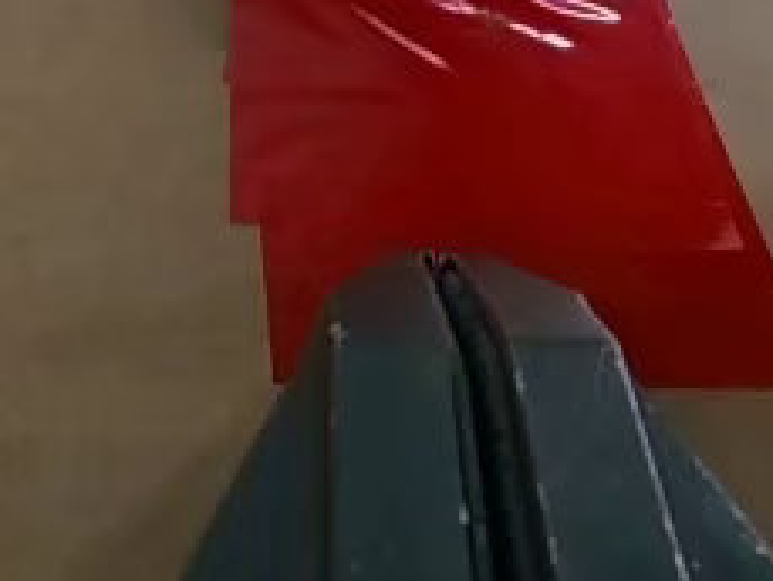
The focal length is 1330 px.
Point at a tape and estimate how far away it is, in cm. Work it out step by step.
Location: (494, 130)
Edges: (232, 154), (732, 164)
Span in pixels = √((732 − 232)² + (164 − 154)²) = 500 px
True span ≈ 4.5 cm
Depth = focal length × true span ÷ span in pixels = 1330 × 4.5 ÷ 500 = 12.0 cm
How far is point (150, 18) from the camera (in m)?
0.130
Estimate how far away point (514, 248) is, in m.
0.111
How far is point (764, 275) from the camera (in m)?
0.111
